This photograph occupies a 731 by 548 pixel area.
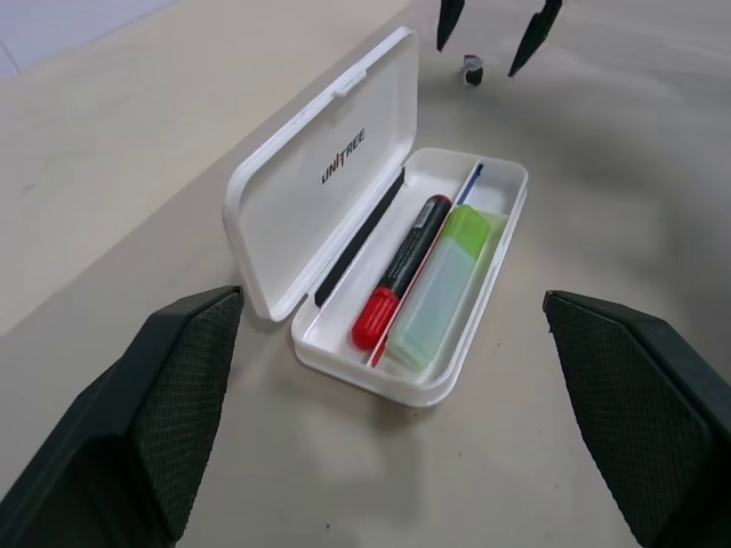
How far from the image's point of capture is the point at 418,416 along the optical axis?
0.208 m

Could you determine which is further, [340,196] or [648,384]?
[340,196]

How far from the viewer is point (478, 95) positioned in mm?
406

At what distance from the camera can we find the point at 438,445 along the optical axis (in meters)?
0.197

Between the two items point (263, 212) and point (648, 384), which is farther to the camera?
point (263, 212)

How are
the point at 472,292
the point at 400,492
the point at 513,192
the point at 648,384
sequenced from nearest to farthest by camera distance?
the point at 648,384 → the point at 400,492 → the point at 472,292 → the point at 513,192

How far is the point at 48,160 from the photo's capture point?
0.397 metres

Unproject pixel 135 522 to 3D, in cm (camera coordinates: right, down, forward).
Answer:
(-3.2, 3.5, 6.2)

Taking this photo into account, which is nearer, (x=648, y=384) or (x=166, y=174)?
(x=648, y=384)

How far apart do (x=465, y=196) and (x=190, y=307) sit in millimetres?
254

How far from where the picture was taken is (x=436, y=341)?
0.746ft

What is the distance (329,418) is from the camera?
210mm

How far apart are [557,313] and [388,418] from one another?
0.127 metres

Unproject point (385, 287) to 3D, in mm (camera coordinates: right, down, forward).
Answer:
(11, 6, 242)

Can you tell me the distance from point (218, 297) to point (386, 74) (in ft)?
0.717

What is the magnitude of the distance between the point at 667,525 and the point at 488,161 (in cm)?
28.5

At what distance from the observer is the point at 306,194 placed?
227 mm

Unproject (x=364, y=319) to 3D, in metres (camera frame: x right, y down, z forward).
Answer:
(0.000, 0.022, 0.231)

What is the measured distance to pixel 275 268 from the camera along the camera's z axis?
215 millimetres

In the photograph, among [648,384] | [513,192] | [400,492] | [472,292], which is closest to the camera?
[648,384]

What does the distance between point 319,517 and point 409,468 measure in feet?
0.137

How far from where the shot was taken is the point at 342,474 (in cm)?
18.9
